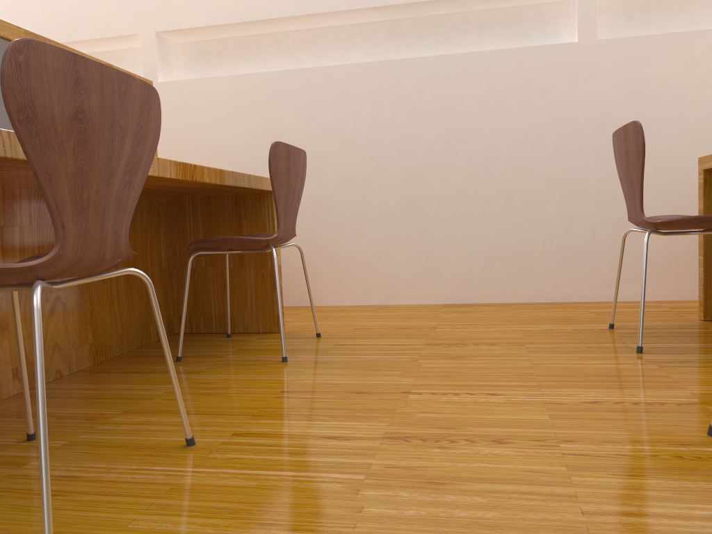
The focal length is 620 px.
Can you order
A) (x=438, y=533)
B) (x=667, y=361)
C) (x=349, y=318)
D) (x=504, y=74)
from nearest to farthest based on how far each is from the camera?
(x=438, y=533) < (x=667, y=361) < (x=349, y=318) < (x=504, y=74)

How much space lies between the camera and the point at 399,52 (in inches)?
127

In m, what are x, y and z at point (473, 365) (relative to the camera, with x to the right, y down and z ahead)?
(0.34, 0.28, 1.77)

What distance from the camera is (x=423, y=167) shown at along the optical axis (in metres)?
3.03

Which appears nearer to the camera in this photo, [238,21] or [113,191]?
[113,191]

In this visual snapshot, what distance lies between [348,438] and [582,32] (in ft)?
7.86

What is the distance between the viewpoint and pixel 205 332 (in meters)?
2.49

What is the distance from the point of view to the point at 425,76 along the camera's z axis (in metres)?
2.99

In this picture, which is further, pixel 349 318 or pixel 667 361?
pixel 349 318

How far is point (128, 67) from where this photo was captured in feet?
11.6

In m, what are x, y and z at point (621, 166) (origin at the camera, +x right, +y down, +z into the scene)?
(0.86, -0.33, 2.00)

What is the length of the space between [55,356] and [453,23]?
2444mm

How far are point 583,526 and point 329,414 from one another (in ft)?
2.13

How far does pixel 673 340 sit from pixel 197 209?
1.78 m

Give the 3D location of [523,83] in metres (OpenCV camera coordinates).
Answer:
(0.79, -0.87, 2.90)

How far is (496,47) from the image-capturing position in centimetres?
312

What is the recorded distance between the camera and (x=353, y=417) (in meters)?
1.34

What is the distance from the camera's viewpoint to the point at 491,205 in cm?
298

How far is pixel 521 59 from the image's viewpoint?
9.50 ft

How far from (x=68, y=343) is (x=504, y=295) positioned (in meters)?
1.95

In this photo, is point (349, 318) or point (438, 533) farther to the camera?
point (349, 318)

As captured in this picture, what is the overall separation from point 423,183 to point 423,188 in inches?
0.8

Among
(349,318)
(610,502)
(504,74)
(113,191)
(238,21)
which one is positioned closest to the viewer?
(610,502)
